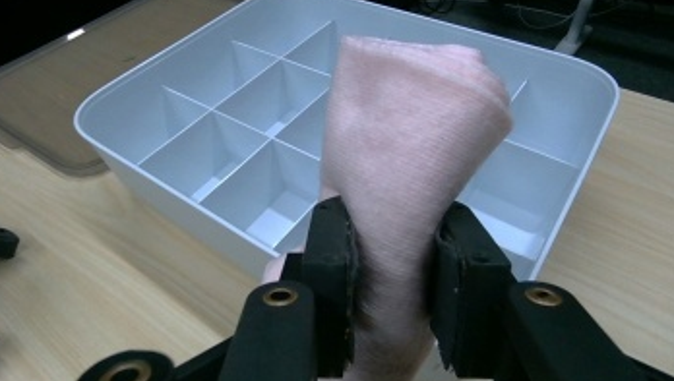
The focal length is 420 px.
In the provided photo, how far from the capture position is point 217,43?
37.0 cm

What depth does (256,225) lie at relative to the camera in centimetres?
31.4

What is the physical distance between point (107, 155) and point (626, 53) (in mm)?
1759

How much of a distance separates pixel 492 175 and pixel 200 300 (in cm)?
21.8

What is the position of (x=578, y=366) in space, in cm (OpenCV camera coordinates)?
(3.1, 2.3, 5.2)

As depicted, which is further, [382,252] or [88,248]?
[88,248]

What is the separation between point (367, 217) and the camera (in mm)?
88

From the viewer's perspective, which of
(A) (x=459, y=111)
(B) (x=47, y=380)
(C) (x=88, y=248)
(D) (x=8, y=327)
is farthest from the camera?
(C) (x=88, y=248)

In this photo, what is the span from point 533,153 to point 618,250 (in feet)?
0.308

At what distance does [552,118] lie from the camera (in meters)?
0.315

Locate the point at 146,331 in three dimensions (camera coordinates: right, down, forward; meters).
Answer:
(-0.121, 0.090, 0.268)

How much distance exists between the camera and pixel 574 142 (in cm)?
30.8

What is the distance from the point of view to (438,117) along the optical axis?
0.081 m

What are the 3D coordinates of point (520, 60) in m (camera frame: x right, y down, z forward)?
(0.134, -0.095, 0.304)

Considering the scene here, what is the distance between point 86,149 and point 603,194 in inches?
17.10

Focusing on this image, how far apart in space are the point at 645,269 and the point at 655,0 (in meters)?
1.927

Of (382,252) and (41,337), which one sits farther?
(41,337)

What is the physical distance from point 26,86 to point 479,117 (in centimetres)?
53.2

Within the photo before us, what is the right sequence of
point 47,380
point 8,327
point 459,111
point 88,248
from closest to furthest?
point 459,111 → point 47,380 → point 8,327 → point 88,248

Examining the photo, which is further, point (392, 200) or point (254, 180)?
point (254, 180)

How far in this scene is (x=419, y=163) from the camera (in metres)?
0.083

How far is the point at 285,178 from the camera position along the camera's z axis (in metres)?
0.319

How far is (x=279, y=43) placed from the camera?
1.388 feet
